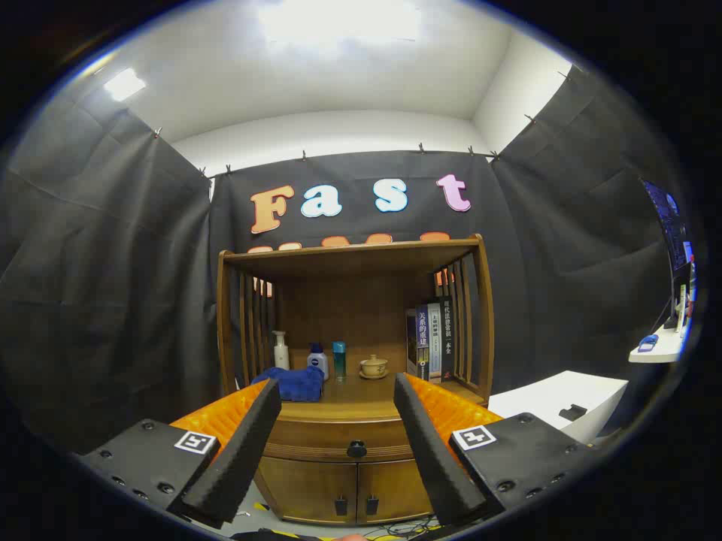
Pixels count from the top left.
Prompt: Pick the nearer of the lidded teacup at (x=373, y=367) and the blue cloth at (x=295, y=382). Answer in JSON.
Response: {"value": "blue cloth"}

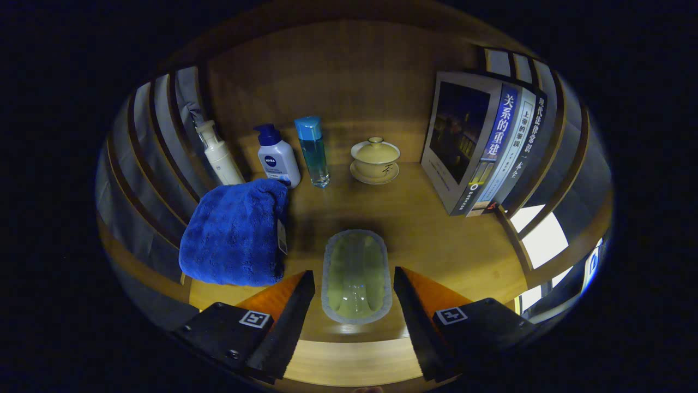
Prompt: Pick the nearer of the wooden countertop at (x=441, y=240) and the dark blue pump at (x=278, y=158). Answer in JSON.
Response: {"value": "wooden countertop"}

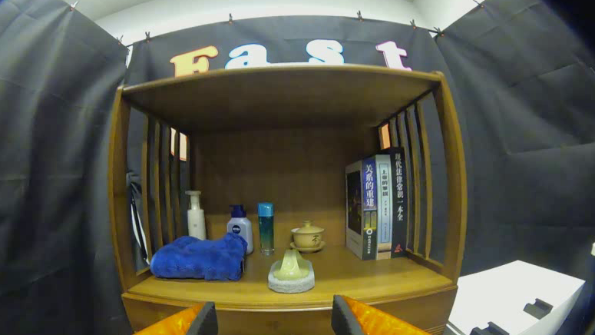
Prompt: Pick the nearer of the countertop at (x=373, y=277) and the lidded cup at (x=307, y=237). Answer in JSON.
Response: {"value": "countertop"}

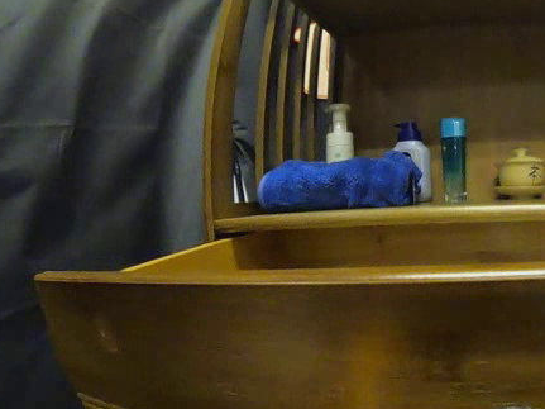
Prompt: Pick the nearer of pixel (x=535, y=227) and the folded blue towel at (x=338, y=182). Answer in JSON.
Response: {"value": "pixel (x=535, y=227)"}

